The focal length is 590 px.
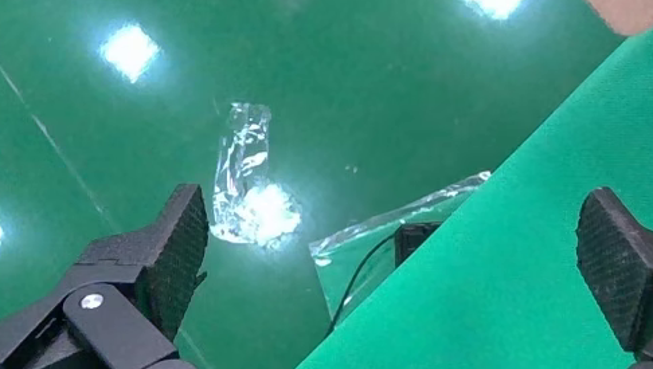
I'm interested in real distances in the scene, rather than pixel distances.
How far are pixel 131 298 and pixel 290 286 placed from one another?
0.23 metres

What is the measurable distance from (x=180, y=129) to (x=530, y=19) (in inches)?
9.27

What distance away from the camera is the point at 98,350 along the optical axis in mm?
93

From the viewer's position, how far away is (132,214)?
1.336 feet

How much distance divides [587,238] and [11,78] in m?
0.48

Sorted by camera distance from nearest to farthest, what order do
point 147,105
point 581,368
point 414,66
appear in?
point 581,368 → point 414,66 → point 147,105

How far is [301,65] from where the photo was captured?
0.37 meters

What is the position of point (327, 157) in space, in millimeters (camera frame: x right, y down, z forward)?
(1, -16, 347)

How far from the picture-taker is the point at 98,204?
0.42m

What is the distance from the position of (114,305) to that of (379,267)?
226mm

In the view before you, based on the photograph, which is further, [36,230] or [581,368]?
[36,230]

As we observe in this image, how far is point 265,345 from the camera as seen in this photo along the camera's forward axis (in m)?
0.34

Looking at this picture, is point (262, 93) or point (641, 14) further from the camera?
point (262, 93)

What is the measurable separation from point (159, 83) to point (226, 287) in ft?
0.52

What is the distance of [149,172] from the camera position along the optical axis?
0.41m

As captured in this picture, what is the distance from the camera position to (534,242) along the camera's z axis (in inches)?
10.46

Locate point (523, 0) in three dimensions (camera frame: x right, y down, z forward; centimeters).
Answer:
(10.8, -10.1, 31.2)

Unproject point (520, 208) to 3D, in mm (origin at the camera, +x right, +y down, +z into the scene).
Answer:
(92, 11, 271)

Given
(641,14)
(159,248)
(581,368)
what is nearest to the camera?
(159,248)

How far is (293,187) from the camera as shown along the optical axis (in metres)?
0.35

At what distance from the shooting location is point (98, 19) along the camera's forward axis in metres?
0.46

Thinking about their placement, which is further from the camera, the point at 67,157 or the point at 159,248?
the point at 67,157

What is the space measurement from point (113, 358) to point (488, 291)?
21.1cm
